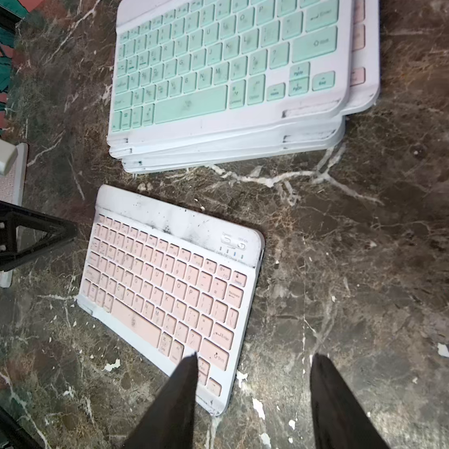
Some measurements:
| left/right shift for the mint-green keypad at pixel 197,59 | Left: 0.047 metres |
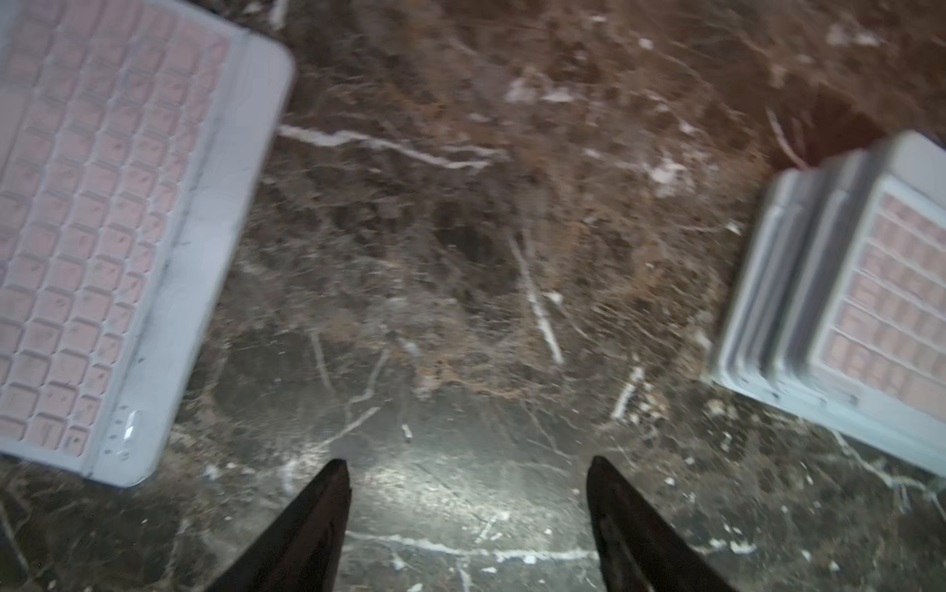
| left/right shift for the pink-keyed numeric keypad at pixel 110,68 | Left: 0.197 metres |
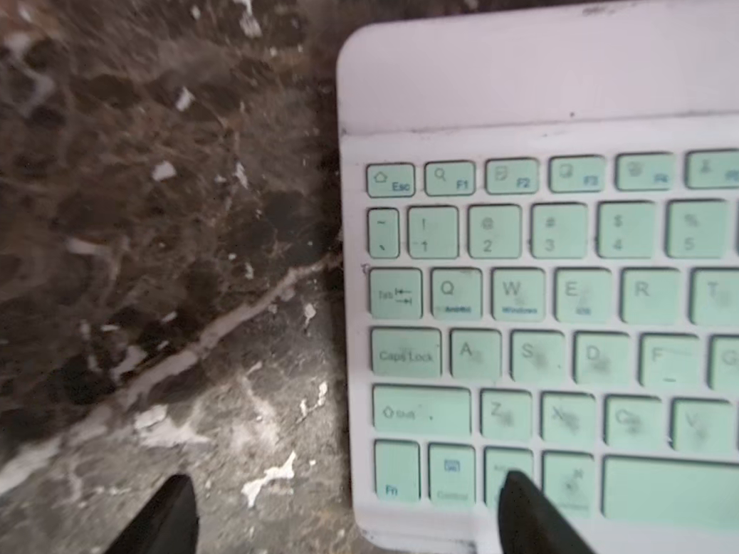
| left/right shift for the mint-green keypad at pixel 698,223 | Right: 0.092 metres |
